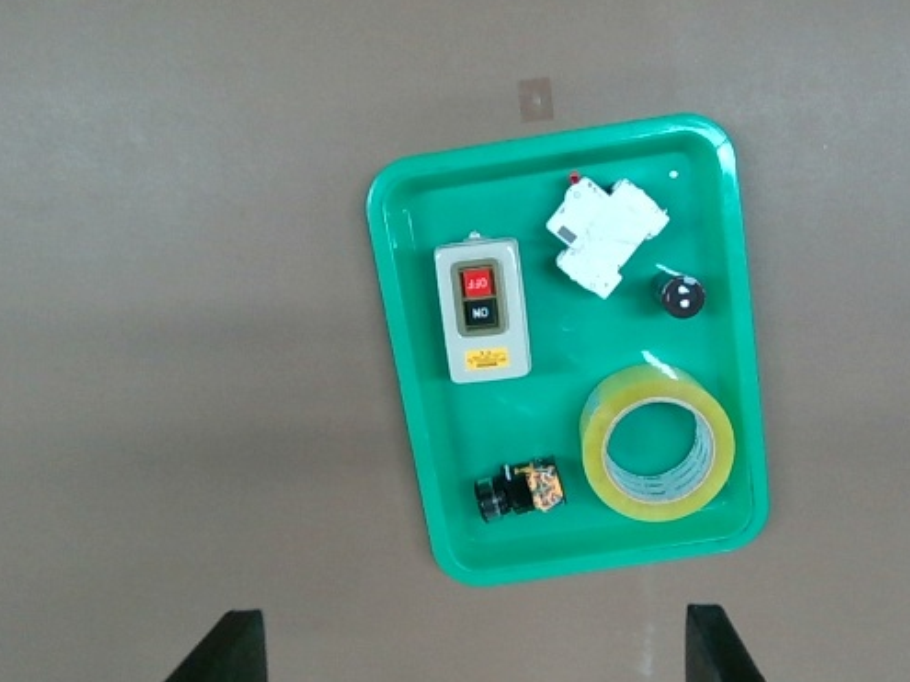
### Which side edge of the frame is the tape closest to: right or left?
right

### If one arm comes in from the left edge of the photo and another from the right, which arm is nearer to the tape, left or right?
right

